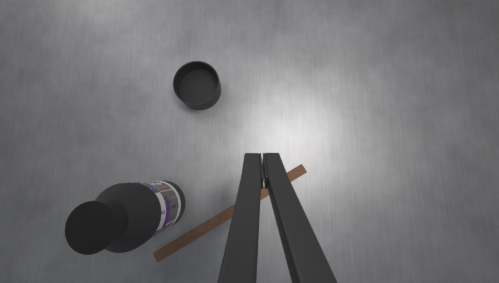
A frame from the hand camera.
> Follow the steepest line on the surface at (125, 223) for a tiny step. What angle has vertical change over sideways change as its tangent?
About 89 degrees.
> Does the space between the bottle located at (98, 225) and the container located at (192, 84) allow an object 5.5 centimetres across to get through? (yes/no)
Yes.
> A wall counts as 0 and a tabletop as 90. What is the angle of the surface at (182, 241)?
About 89 degrees.
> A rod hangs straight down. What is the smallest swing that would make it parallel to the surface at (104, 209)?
About 90 degrees.
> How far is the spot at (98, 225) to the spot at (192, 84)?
About 16.3 centimetres.
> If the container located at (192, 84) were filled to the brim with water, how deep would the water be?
About 1.6 centimetres.
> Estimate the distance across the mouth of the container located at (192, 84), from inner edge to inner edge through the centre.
About 4.6 centimetres.
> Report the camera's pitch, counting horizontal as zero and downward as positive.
About 81 degrees.
